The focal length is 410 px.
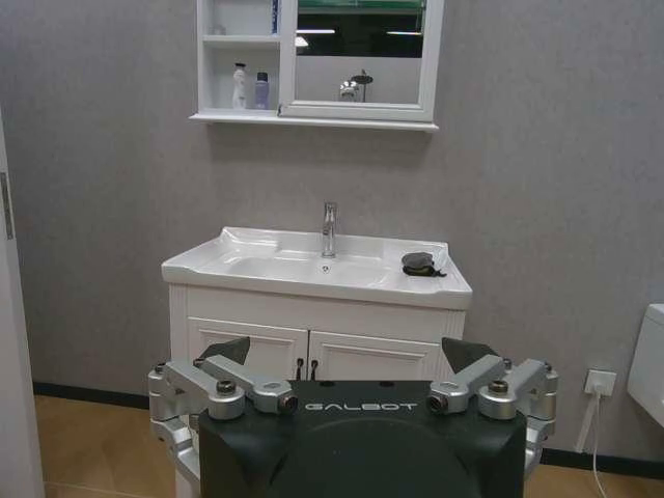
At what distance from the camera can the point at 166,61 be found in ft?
4.39

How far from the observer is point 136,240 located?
1.50 m

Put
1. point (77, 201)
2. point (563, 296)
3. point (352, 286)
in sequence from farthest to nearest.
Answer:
point (77, 201) > point (563, 296) > point (352, 286)

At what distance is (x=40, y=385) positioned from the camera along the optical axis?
1.70 m

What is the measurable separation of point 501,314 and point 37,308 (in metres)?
1.79

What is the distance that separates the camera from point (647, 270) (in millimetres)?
1259

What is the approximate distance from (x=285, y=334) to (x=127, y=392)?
40.91 inches

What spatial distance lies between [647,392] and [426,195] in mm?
906

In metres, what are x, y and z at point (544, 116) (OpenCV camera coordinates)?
(0.655, -0.408, 1.208)

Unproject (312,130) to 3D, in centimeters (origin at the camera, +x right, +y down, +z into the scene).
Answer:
(-4.6, -39.7, 131.8)

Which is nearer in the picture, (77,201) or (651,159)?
(651,159)

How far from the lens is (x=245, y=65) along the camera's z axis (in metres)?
1.29

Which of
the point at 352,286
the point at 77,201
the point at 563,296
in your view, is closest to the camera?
the point at 352,286

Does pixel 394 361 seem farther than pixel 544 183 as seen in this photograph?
No

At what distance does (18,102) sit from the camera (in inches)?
56.68

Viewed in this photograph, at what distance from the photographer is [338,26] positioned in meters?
1.17

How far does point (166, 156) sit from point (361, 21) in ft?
2.56

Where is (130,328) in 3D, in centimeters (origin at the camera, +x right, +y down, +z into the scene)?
(-77.6, 30.2, 158.6)

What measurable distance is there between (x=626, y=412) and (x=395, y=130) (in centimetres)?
123.1

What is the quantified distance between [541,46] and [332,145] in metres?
0.68

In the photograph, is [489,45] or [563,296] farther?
[563,296]

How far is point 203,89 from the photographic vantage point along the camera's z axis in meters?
1.26

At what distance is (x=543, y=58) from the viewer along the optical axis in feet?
3.85
